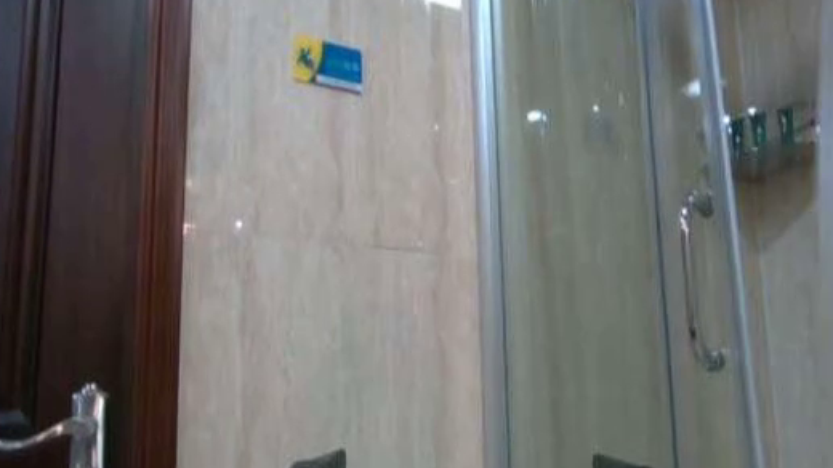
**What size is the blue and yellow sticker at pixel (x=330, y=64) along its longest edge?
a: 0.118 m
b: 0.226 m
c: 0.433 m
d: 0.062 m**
a: 0.118 m

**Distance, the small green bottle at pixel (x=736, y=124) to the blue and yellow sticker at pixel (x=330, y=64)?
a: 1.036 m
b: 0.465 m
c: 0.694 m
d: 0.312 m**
a: 1.036 m

